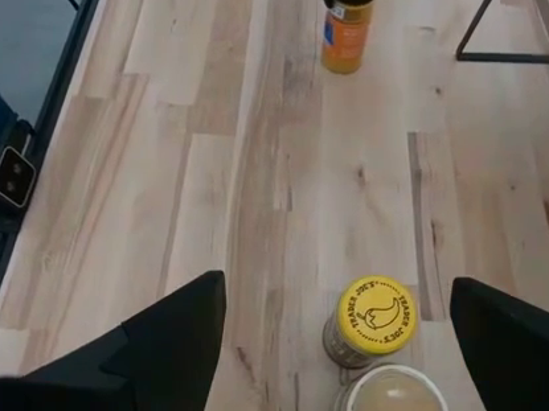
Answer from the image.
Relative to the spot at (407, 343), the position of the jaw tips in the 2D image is higher.
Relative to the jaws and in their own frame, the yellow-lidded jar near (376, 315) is 3.4 centimetres to the right, 8.9 centimetres down and 12.7 centimetres forward.
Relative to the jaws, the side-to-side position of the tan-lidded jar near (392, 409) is 4.0 centimetres to the right.
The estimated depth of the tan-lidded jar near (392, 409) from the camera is 23.9 centimetres.
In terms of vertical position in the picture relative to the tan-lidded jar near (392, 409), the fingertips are further up.
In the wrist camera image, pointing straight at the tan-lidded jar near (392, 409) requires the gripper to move down.
